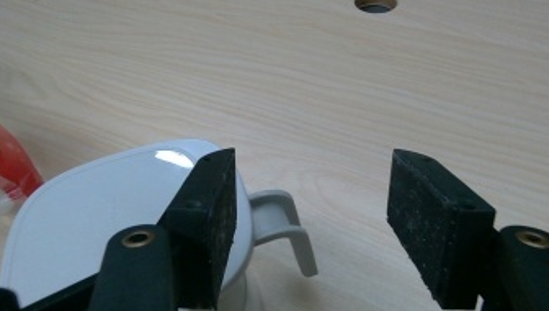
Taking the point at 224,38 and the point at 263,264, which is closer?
the point at 263,264

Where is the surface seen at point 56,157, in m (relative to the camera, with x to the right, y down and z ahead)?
(-0.188, 0.002, 0.310)

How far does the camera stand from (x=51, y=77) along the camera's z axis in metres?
0.38

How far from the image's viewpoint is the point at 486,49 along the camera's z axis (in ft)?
1.11

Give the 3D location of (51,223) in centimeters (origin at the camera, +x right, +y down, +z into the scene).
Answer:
(-8.9, 2.7, 14.4)

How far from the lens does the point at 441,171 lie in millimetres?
86

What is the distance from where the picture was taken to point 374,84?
0.33m

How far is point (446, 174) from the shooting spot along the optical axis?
0.278 feet

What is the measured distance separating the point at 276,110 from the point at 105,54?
21.8cm

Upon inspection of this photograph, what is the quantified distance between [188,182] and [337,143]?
0.22 metres

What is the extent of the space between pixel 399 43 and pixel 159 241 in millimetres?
352

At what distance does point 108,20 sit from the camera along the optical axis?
1.450ft

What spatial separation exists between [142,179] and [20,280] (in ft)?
0.18

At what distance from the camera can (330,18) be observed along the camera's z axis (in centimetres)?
39.8

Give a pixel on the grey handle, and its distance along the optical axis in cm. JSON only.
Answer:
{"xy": [285, 228], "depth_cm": 14.7}

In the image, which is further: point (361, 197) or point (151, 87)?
point (151, 87)

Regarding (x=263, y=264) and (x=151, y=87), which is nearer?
(x=263, y=264)

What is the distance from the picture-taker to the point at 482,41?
348 mm
